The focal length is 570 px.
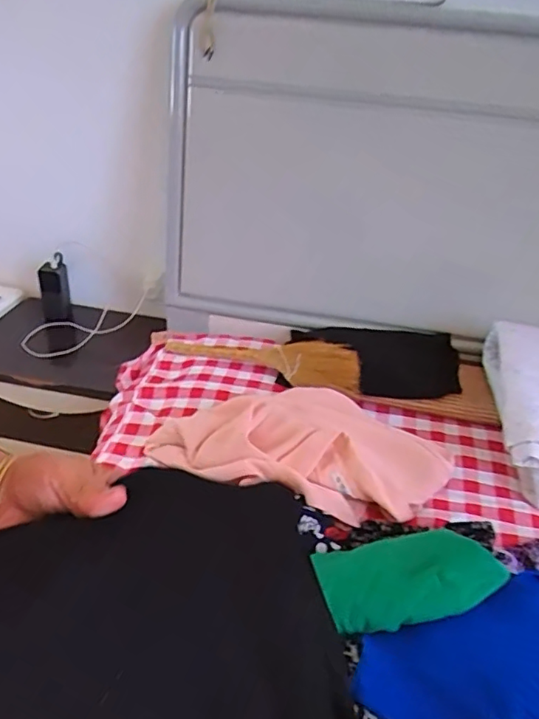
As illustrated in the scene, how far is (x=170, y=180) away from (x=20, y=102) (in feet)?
1.585

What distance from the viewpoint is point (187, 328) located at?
4.122 ft

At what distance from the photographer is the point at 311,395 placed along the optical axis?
95.4 cm

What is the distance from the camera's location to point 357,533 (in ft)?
2.610

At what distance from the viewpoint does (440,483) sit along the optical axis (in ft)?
2.814

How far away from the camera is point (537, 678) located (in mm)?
523

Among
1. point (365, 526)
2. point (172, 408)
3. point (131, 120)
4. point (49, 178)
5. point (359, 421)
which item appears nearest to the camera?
point (365, 526)

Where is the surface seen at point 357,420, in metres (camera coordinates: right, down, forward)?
(0.139, 0.096, 0.894)

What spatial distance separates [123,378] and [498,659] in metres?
0.839

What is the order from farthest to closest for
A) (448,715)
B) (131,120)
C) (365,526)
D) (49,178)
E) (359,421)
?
(49,178), (131,120), (359,421), (365,526), (448,715)

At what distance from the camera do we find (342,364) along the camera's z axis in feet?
3.382

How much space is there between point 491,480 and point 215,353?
0.549 metres

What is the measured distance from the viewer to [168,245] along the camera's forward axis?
1243mm

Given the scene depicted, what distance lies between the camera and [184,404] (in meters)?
1.014

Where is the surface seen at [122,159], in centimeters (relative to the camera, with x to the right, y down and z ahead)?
(-31.9, -43.6, 123.8)

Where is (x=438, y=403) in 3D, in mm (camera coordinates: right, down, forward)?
(306, 79, 1028)

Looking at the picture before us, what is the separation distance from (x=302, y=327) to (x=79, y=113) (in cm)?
70.7

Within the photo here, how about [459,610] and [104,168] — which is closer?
[459,610]

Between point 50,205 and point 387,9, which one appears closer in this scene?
point 387,9

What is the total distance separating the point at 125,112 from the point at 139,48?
0.127 meters

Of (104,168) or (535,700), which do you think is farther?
(104,168)

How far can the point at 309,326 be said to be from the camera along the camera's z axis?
1153 millimetres

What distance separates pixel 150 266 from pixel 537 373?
0.820 meters
